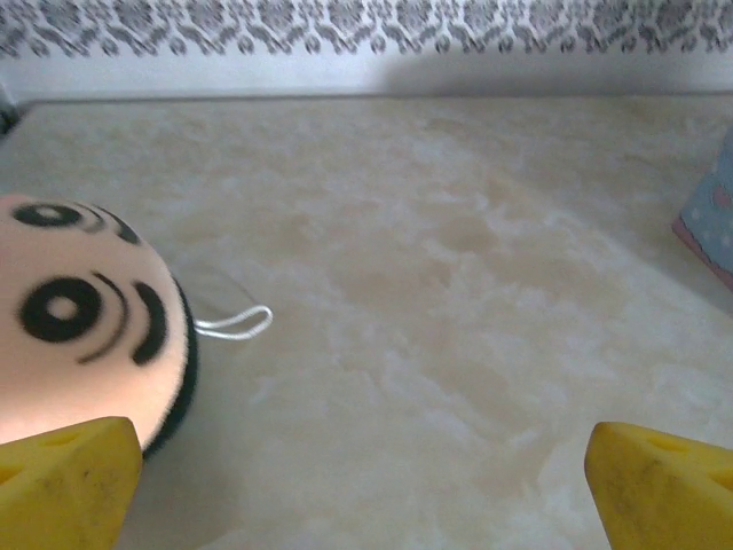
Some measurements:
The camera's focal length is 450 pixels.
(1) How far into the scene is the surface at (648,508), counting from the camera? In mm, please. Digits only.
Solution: 76
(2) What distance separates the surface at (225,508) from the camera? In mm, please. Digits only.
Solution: 174
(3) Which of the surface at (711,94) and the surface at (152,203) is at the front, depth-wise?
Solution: surface at (152,203)
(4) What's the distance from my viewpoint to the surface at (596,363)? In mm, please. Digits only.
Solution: 223
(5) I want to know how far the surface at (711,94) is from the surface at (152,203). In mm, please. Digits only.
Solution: 529
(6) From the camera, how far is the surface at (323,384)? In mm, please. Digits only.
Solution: 212
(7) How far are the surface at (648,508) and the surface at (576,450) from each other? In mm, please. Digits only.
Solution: 129
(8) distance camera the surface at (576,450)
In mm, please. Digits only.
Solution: 192
